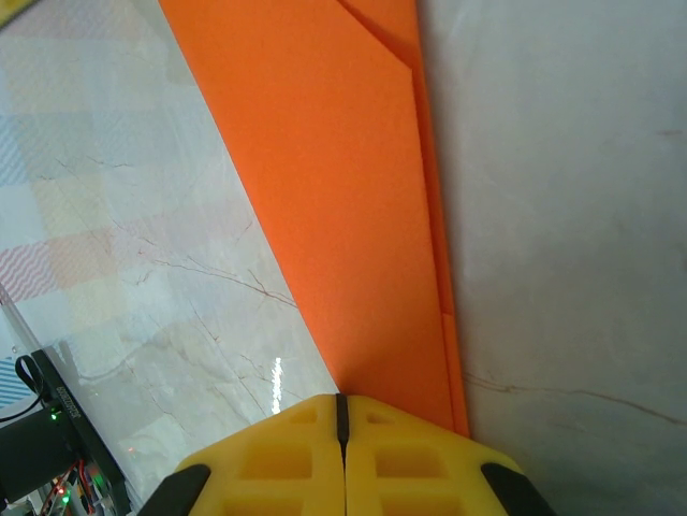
- Which sits in front relative to the camera, the surface at x=326, y=395 or the surface at x=280, y=36?
- The surface at x=280, y=36
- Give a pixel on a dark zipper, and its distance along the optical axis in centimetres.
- There isn't a dark zipper in this view.
- What's the distance from my viewpoint to the surface at x=45, y=343, in centimetres? No need to be exact.
- 41 centimeters
- Point to the paper, then give the depth in centimetres.
- x=333, y=183, 7 centimeters
